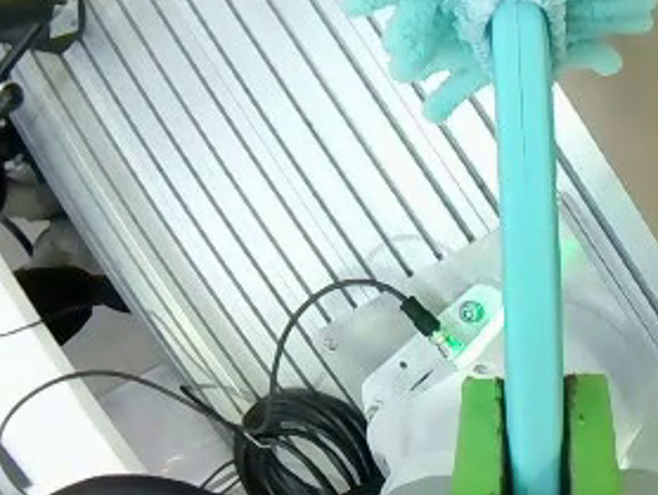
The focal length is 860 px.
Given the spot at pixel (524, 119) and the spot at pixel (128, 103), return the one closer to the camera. Closer: the spot at pixel (524, 119)
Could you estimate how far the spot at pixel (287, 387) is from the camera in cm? 74 centimetres, roughly.
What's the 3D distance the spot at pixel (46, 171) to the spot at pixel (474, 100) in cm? Best guess: 43 centimetres.
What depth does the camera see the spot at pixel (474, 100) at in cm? Depth: 55 centimetres.
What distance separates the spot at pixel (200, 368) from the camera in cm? The spot at pixel (200, 368) sits about 79 centimetres away.
